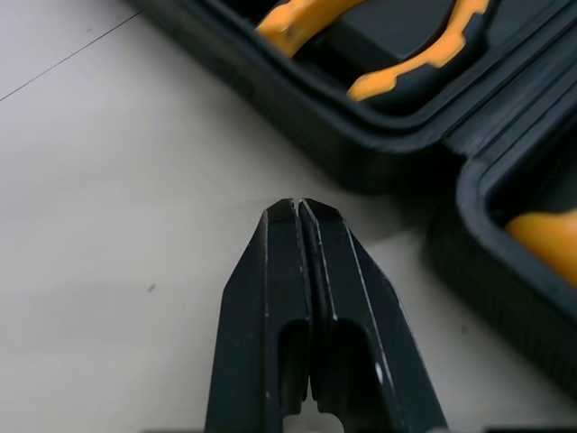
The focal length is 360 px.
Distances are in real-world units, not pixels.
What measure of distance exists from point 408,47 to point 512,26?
0.030 metres

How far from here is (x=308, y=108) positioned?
8.9 centimetres

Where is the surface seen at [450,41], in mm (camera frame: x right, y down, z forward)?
(46, -49, 100)

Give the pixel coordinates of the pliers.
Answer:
(303,17)

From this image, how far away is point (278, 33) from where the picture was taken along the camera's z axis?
109mm

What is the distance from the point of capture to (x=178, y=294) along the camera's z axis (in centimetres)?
9.8

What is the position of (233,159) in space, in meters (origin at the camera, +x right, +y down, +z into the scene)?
(-0.018, -0.018, 0.114)

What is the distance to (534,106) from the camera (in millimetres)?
88

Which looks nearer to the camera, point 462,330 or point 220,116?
point 462,330

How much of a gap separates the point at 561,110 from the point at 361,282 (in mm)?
72

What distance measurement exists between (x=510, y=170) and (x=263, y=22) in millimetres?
84

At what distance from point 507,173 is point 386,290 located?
0.145 ft

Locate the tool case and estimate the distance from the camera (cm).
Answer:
[361,152], 8.5 cm

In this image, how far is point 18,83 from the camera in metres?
0.149

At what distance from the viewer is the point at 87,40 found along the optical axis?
0.518 feet

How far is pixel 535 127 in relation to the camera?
0.085 meters

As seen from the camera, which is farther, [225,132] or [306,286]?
[225,132]

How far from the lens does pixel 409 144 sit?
0.267ft

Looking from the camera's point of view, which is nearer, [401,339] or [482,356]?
[401,339]
